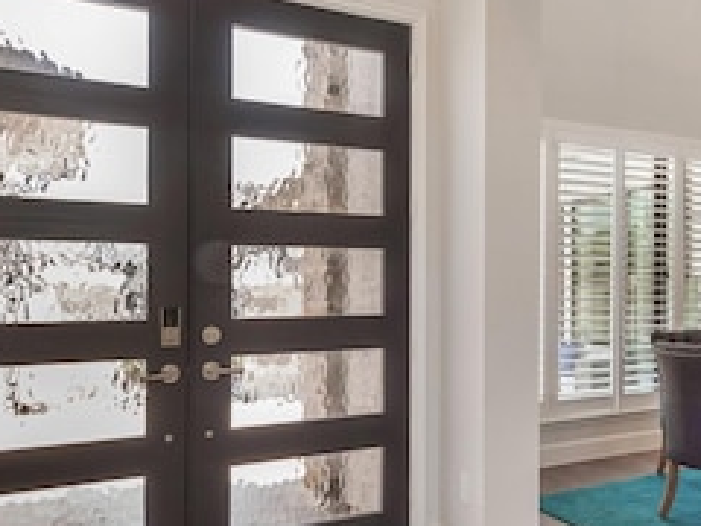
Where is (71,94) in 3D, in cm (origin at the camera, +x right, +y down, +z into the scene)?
(-89, -56, 295)

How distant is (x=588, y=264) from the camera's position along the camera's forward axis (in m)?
4.95

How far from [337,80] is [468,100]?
549mm

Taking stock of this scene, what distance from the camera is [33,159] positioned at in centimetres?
293

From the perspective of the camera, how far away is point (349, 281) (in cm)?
326

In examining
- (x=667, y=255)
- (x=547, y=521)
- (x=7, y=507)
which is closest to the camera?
(x=7, y=507)

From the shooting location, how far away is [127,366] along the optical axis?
9.75ft

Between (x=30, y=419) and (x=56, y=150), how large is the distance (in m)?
0.92

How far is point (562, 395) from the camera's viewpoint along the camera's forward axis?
487 cm

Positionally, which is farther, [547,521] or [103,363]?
[547,521]

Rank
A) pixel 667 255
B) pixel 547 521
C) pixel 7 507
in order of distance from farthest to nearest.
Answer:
pixel 667 255
pixel 547 521
pixel 7 507

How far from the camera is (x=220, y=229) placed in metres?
3.07

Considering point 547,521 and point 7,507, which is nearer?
point 7,507

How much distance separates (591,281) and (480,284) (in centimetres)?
226

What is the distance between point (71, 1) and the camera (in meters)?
3.01

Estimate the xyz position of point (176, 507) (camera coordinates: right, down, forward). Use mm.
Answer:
(-594, 905, 2965)

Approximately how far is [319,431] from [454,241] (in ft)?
3.13

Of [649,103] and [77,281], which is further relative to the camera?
[649,103]

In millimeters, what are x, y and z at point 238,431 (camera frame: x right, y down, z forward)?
(-390, 652, 3053)

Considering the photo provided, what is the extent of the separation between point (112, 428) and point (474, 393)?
4.29ft

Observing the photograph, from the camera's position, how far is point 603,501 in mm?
3912

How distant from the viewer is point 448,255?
128 inches

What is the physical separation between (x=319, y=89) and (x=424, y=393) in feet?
4.36
